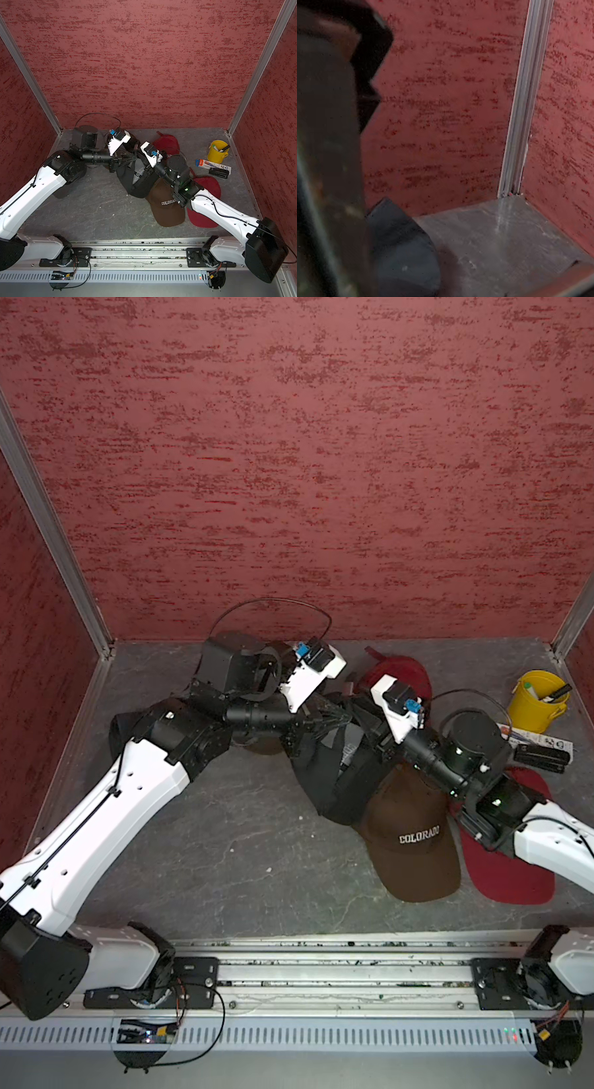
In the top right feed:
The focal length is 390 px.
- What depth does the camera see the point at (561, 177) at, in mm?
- Around 765 mm
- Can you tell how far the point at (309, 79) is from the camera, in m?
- Around 0.093 m
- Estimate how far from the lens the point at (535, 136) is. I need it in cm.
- Around 83.3 cm
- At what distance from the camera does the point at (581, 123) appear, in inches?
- Around 27.6 in
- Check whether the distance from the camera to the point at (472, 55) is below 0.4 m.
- No
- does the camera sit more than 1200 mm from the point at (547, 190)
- No
